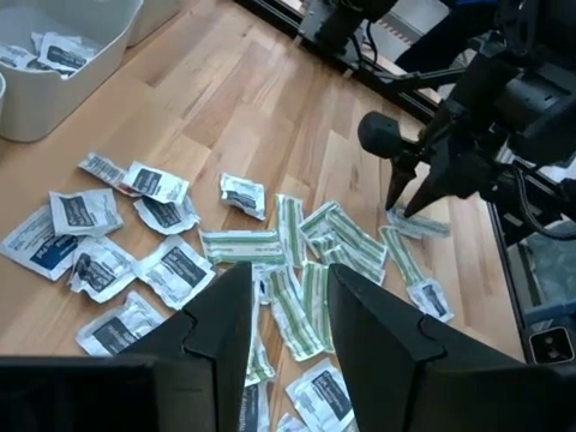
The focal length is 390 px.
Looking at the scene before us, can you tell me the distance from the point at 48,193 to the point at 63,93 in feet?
0.278

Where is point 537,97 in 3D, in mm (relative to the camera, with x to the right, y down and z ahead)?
(218, -104, 356)

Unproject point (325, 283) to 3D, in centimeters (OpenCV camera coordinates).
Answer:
(3.7, 6.7, 39.0)

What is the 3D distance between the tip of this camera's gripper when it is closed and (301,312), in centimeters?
25.5

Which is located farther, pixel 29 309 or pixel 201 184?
pixel 201 184

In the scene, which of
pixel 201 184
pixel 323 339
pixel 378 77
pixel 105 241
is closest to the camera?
pixel 105 241

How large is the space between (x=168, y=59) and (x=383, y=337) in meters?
0.491

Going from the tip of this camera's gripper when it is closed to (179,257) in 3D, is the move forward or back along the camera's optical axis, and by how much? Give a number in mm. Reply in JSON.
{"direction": "forward", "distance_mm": 213}

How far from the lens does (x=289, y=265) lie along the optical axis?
1.244 ft

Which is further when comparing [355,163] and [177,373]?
[355,163]

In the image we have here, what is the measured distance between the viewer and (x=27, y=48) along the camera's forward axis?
0.367 meters

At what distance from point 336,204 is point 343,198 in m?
0.026

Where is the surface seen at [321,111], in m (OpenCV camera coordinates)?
(0.049, -0.159, 0.595)

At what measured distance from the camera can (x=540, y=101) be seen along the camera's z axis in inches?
13.91

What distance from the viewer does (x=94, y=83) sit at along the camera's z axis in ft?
1.206

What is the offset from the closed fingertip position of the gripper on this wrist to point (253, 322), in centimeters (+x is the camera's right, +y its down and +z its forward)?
(-3.1, 6.9, 21.4)

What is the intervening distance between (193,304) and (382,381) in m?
0.039

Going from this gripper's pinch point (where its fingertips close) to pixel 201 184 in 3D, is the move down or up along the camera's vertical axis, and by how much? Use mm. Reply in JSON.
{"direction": "up", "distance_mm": 52}

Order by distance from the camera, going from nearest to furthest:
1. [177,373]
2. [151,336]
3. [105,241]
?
[177,373] < [151,336] < [105,241]

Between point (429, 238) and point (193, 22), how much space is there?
454 millimetres

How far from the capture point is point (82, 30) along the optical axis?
411mm

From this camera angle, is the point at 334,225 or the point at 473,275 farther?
the point at 473,275

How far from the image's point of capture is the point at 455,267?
0.530m

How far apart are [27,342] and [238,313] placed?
0.755 feet

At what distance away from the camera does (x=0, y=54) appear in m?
0.346

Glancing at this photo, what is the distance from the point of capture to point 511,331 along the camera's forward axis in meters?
0.509

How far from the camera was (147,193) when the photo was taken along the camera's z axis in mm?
336
